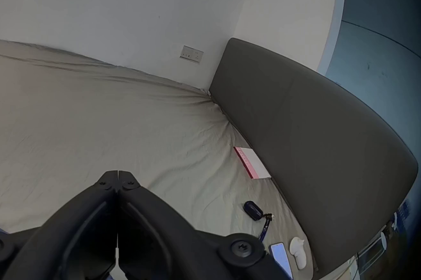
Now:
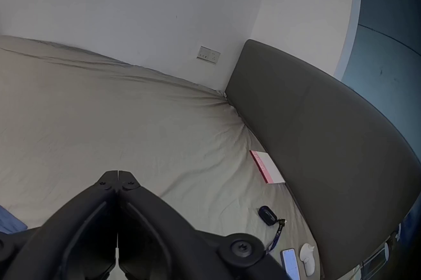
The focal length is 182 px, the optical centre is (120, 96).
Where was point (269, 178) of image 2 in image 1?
[254, 173]
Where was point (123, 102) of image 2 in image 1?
[106, 102]
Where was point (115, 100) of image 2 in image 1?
[97, 100]
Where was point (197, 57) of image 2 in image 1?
[180, 57]
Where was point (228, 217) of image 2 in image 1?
[212, 212]
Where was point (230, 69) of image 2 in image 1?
[214, 68]
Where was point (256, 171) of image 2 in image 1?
[240, 167]
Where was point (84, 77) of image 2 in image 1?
[67, 78]
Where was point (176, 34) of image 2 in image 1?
[159, 34]
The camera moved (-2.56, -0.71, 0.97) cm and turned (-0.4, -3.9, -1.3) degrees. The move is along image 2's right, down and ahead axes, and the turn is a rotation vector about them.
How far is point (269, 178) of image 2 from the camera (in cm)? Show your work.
In image 1: (254, 173)
Lens distortion: too large to triangulate
Depth ≈ 55.8 cm
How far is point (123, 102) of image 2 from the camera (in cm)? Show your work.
In image 1: (106, 102)
Lens distortion: small
Corrected for the turn = (106, 102) rotated by (0.4, 3.9, 1.3) degrees = (118, 101)
Parallax in x = 118 - 123 = -5 px, too small to triangulate
Depth ≈ 84.9 cm
